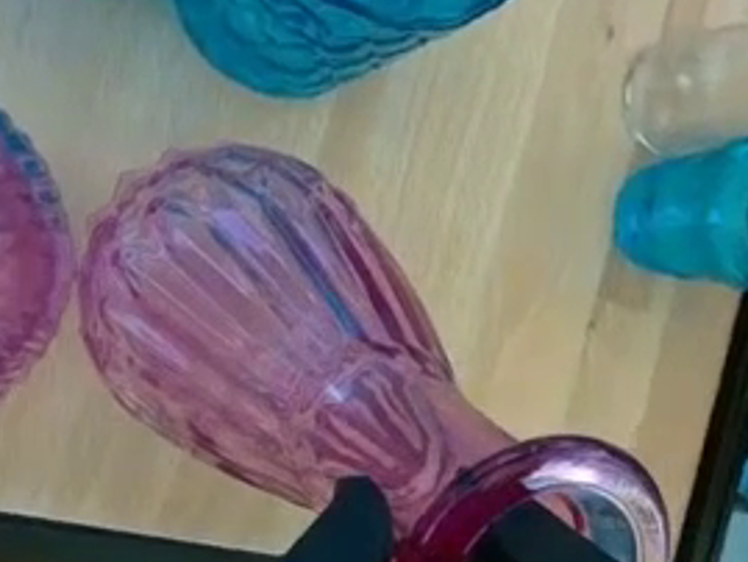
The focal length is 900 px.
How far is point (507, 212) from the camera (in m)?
0.436
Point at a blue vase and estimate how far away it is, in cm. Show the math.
Location: (724, 210)
Endpoints: (727, 146), (727, 282)
Apparent size = 282 - 146 = 136 px
Actual size ≈ 6.0 cm
Distance from the camera = focal length · actual size / apparent size = 900 · 6.0 / 136 = 39.7 cm
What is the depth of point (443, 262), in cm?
42.8
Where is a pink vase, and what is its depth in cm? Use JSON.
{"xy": [259, 338], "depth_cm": 15.4}
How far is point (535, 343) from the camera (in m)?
0.450
